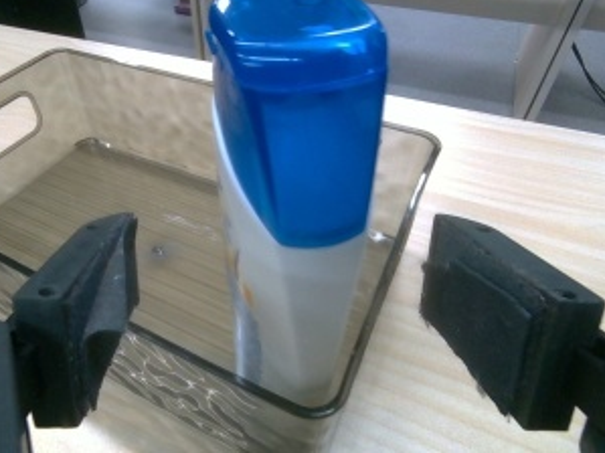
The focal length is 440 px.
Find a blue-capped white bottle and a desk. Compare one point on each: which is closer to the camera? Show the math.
Blue-capped white bottle: pixel (298, 185), depth ≈ 8.5 cm
Desk: pixel (521, 180), depth ≈ 30.4 cm
Comparison: 8.5 < 30.4
Answer: blue-capped white bottle
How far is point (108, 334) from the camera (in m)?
0.083
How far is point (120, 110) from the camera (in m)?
0.323
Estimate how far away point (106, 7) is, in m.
2.533
